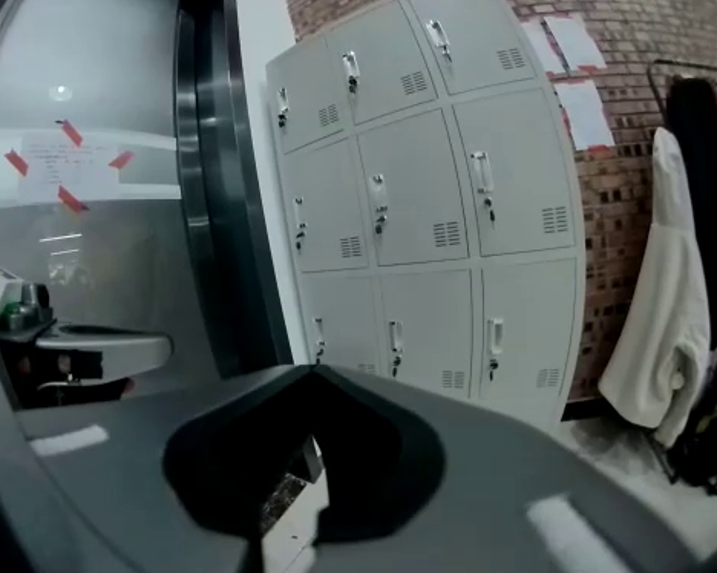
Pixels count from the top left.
what is distance of the spot at (515, 268) to the camera
Roughly is fine.
~574 mm

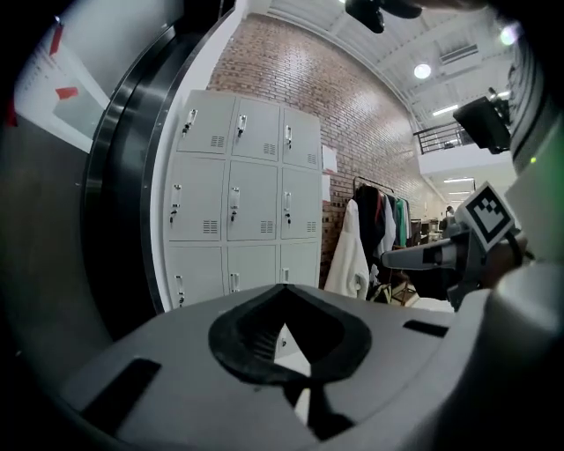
what is distance of the spot at (275, 139) to the camera
Roughly is fine.
~705 mm

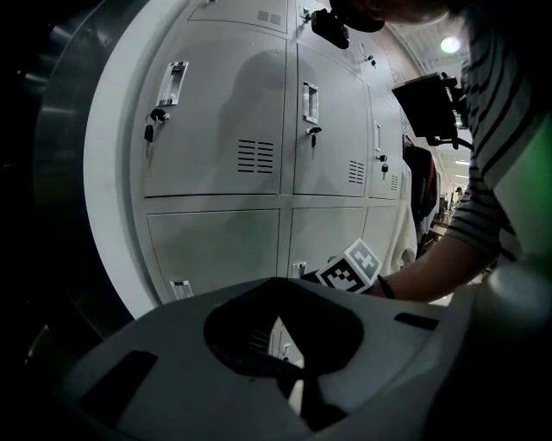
what is distance of the spot at (381, 220) to the camera
Roughly is fine.
~445 mm

